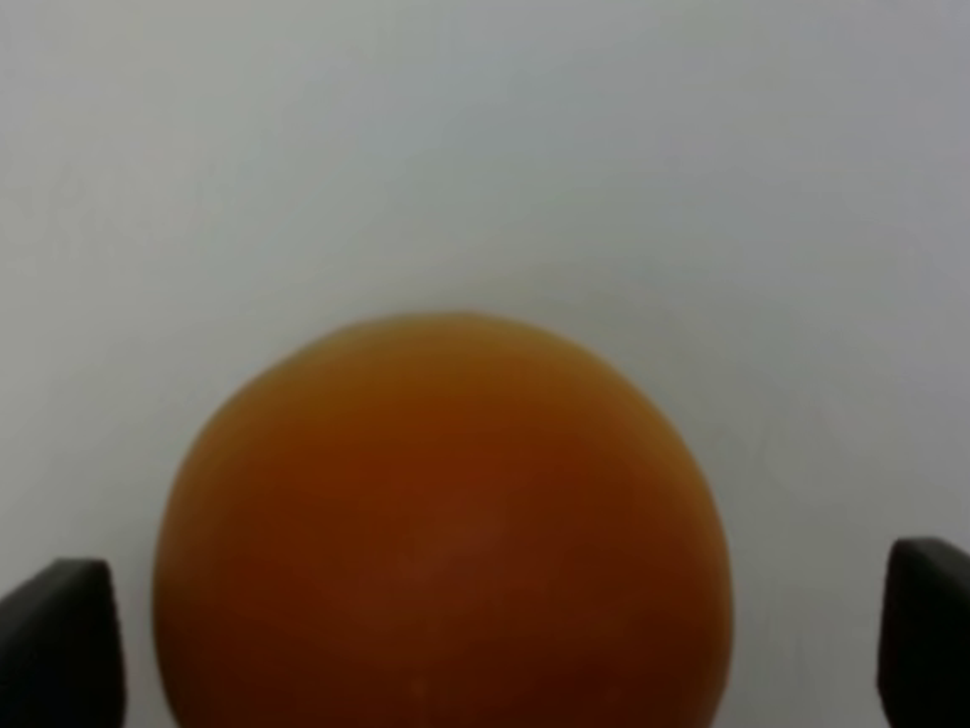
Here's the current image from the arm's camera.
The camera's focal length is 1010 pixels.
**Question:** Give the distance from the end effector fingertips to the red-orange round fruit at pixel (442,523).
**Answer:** 18 mm in a straight line.

